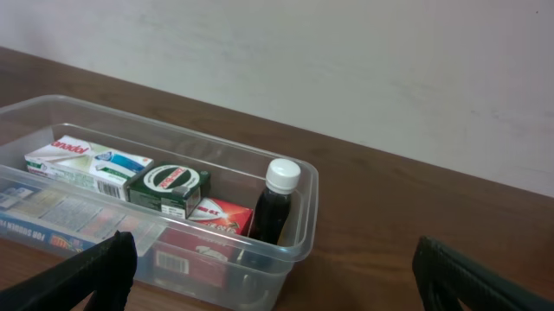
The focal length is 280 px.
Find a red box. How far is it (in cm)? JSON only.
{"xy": [199, 264], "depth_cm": 22.3}
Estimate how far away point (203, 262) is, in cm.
22.0
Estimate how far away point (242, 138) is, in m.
0.529
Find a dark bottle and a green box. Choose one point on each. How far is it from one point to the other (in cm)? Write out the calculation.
Dark bottle: pixel (272, 210), depth ≈ 25.9 cm
Green box: pixel (170, 190), depth ≈ 27.5 cm
Offset across the image ≈ 10.2 cm
Depth offset = 27.5 − 25.9 = 1.6 cm
Distance = √(offset across the image² + depth offset²) = √(10.2² + 1.6²) = 10.3 cm
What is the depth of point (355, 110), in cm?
58.6
